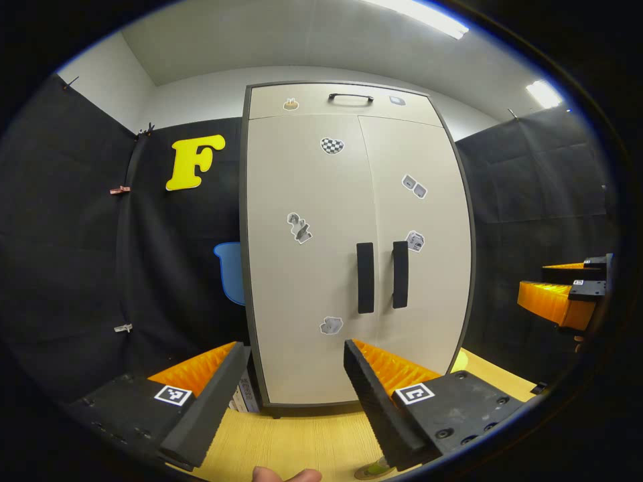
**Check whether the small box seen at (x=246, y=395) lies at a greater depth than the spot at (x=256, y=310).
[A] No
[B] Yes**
[B]

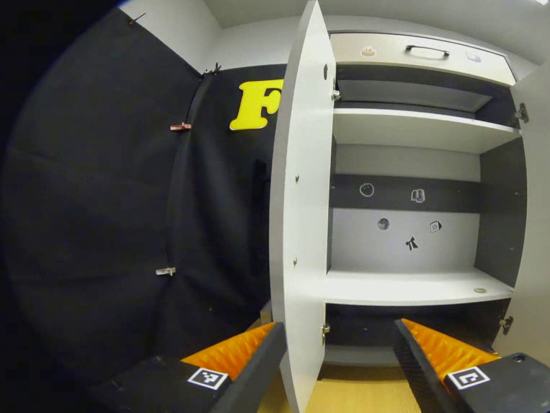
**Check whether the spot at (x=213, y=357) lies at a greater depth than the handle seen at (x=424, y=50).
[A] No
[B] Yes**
[A]

